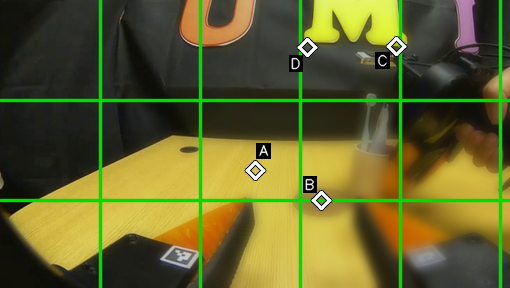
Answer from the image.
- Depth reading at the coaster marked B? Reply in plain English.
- The range from the camera to the coaster marked B is 32.0 centimeters.
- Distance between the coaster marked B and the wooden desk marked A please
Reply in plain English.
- Between the coaster marked B and the wooden desk marked A, the distance is 17.0 centimeters.
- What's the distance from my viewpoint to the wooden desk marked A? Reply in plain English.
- From the lens, the wooden desk marked A is about 45.3 centimeters away.
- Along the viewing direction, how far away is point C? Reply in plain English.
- The range from the camera to point C is 51.1 centimeters.
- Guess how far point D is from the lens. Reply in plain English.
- The distance between the lens and point D is 57.7 centimeters.
